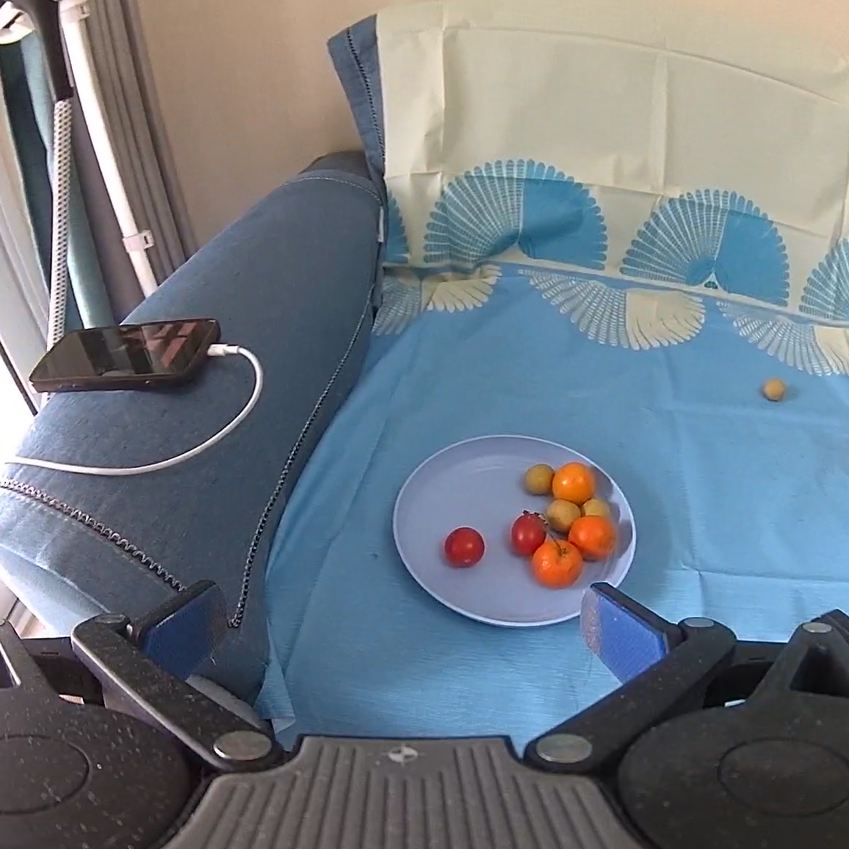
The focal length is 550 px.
Would taping a card over the right half of the image leave the phone mostly uncovered?
Answer:
yes
If the phone gets towed away from the middle of the image, which side goes first, right or left?
Answer:
left
